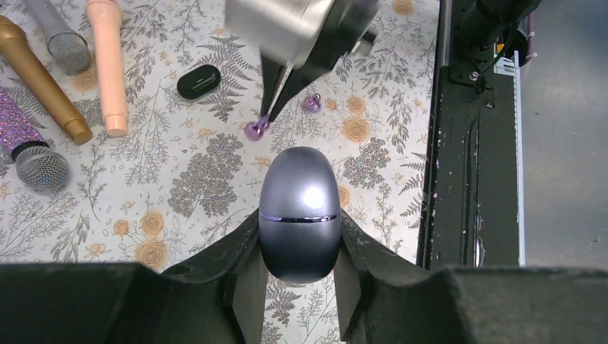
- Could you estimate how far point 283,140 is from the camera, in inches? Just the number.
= 17.6
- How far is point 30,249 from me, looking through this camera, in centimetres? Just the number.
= 38.0
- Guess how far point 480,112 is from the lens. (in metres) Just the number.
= 0.476
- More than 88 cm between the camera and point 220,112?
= No
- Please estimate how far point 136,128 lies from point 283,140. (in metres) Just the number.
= 0.211
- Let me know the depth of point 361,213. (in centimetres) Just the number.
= 41.9
